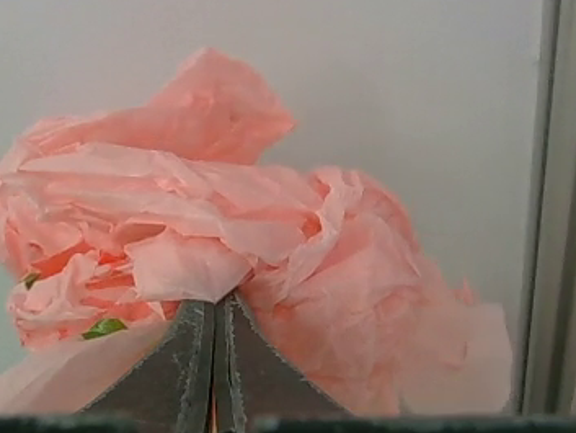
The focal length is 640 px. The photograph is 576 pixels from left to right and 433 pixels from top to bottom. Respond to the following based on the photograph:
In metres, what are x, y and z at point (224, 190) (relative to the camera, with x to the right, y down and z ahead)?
(-0.016, -0.006, 0.157)

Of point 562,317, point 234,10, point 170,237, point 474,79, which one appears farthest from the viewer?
point 562,317

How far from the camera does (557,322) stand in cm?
41.8

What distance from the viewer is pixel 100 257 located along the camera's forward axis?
0.16 meters

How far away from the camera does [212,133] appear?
0.19 m

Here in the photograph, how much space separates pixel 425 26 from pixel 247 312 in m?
0.23

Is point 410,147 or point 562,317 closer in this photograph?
point 410,147

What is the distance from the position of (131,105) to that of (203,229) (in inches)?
8.02

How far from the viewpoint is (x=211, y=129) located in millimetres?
192

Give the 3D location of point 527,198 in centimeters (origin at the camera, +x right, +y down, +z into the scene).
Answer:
(13.8, -1.1, 38.3)

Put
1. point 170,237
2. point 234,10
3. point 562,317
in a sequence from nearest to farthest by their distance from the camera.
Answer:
point 170,237, point 234,10, point 562,317

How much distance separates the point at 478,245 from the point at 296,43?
17.4cm

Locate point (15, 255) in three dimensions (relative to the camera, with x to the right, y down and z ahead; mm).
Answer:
(-75, 11, 169)

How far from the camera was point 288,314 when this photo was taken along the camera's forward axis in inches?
5.90

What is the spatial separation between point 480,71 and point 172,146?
20.7cm

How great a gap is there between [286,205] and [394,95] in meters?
0.20

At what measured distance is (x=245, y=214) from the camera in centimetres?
15.6

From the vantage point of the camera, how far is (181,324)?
116 mm

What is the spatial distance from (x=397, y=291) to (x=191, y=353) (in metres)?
0.07

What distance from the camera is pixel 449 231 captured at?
395 millimetres

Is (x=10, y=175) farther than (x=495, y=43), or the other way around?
(x=495, y=43)

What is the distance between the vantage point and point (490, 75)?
0.34 m

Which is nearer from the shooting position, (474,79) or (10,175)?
(10,175)
